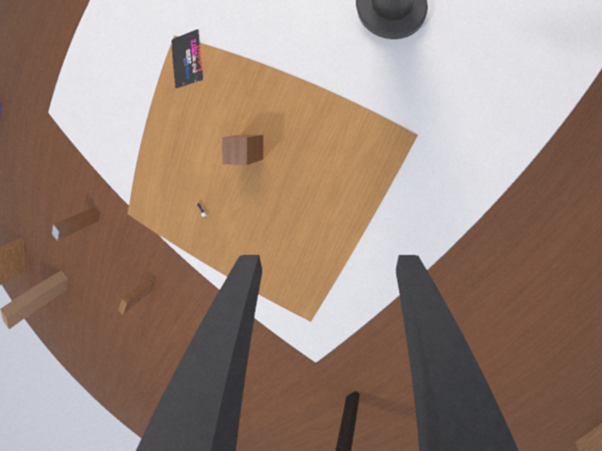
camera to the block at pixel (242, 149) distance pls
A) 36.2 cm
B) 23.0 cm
A
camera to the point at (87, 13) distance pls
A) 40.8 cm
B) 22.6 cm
A
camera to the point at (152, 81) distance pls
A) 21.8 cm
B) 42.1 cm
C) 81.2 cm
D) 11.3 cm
B
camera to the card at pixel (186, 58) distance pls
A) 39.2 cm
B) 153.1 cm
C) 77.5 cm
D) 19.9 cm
A
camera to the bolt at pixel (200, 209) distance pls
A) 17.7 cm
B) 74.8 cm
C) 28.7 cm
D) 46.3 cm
D
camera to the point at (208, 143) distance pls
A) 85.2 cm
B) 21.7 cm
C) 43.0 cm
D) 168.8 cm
C
